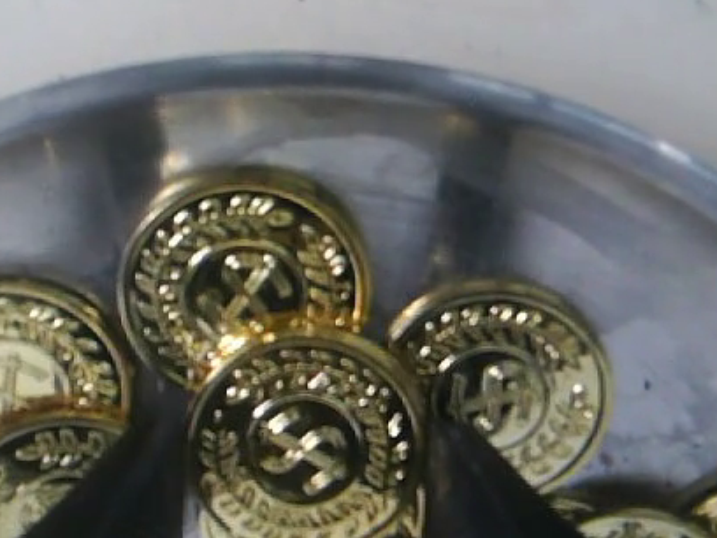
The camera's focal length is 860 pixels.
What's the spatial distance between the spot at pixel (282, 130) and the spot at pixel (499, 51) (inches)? 1.2 inches
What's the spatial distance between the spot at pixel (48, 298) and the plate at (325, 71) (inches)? 1.9 inches
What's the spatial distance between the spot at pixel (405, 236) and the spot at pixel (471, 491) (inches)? 1.5 inches
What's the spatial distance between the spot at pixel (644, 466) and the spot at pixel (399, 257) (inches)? 2.0 inches
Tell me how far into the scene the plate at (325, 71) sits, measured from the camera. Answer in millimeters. 105 millimeters
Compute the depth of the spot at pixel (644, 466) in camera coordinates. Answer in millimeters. 134 millimeters
